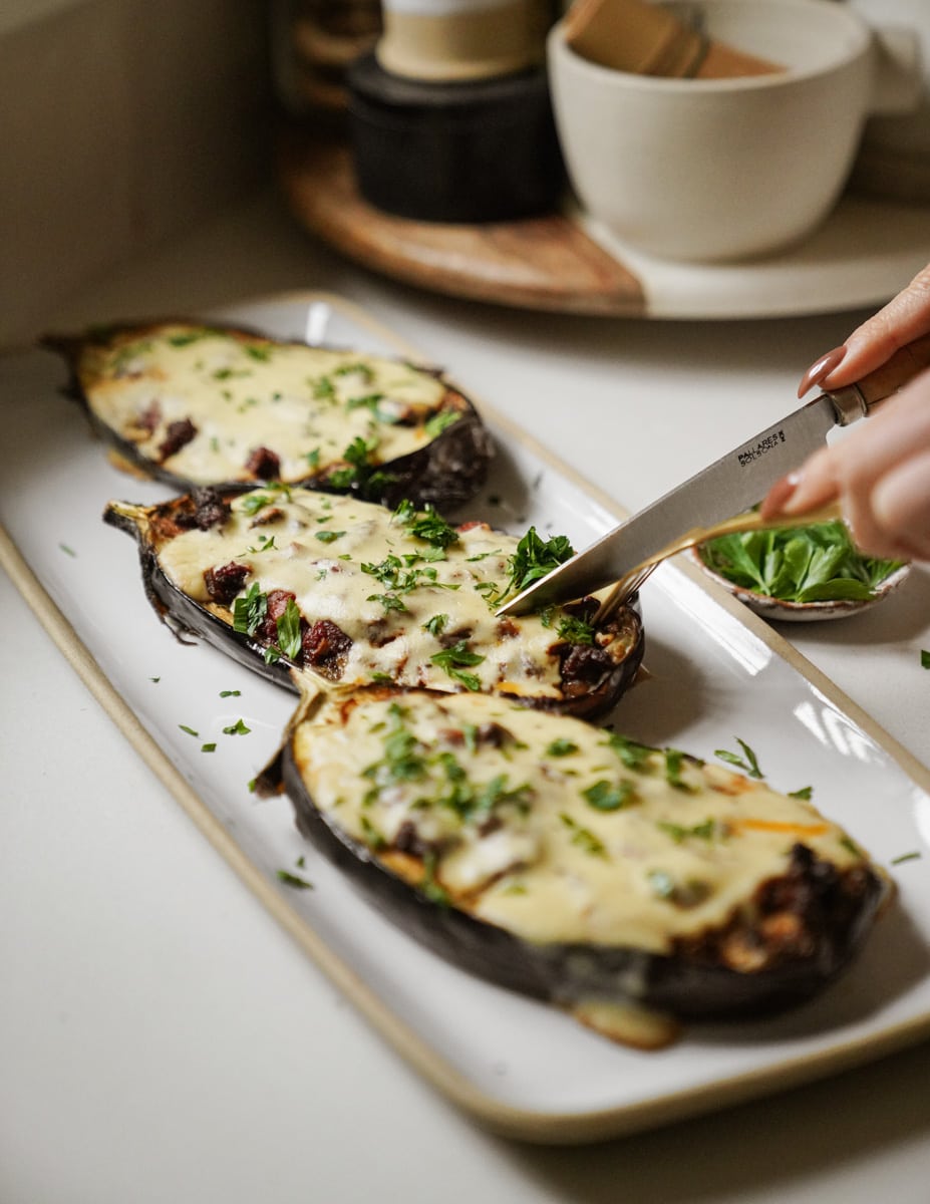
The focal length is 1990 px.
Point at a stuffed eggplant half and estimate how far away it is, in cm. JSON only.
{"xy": [577, 855], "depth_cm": 57.0}
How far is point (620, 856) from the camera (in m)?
0.568
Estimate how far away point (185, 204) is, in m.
1.050
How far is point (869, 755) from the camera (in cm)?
63.7
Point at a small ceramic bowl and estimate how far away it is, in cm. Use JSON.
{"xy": [805, 608], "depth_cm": 70.7}
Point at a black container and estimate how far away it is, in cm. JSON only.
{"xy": [453, 145], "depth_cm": 92.2}
